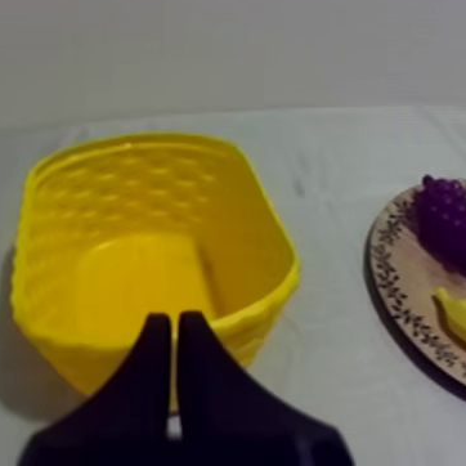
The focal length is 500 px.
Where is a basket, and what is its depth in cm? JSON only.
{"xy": [115, 175], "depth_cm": 47.7}
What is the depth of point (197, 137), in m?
0.456
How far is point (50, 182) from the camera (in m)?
0.444
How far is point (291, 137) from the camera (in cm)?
65.6
